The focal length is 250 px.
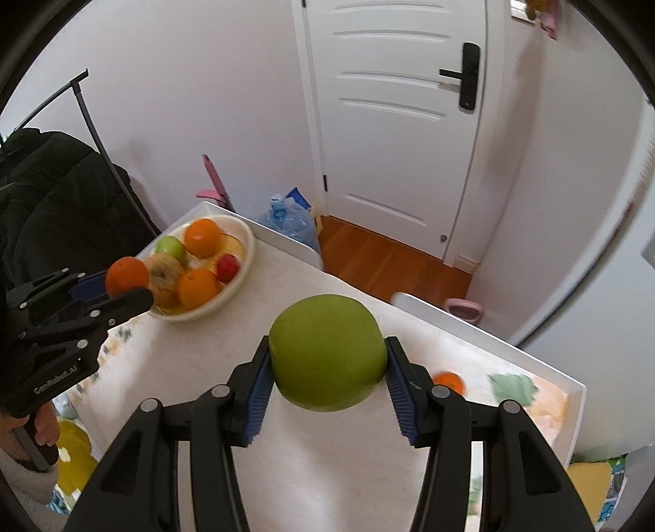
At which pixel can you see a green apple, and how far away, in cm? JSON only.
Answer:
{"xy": [328, 352], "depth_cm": 9.3}

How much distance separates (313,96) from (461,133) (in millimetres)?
704

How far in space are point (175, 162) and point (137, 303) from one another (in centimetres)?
78.3

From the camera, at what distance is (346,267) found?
130.5 cm

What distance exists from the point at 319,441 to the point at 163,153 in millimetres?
893

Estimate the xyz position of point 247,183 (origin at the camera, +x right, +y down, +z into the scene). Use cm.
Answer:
(-35.3, -42.1, 100.8)

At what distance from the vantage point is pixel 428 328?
0.854 feet

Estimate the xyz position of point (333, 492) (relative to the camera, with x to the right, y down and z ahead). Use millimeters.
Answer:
(5, 195, 168)

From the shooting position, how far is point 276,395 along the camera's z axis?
0.769ft

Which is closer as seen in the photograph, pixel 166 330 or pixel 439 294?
pixel 166 330

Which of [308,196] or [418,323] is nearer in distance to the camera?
[418,323]

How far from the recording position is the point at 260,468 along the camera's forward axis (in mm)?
186

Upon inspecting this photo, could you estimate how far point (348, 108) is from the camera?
0.949m

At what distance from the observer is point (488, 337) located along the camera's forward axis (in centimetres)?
21.6

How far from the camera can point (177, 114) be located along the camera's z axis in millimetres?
585

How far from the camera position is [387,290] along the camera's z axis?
1196 mm

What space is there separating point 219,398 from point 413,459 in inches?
8.07

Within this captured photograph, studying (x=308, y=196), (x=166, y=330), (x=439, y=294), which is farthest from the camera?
(x=308, y=196)

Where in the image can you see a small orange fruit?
(449, 382)
